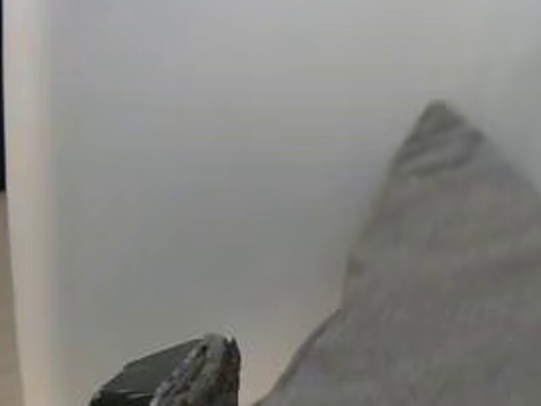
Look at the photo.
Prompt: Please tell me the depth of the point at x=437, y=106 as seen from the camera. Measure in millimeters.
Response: 401 mm.

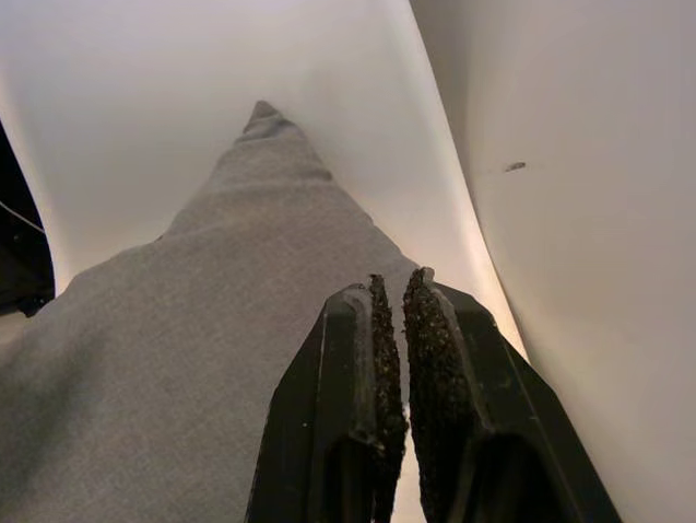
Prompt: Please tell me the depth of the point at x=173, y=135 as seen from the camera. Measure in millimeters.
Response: 375 mm.

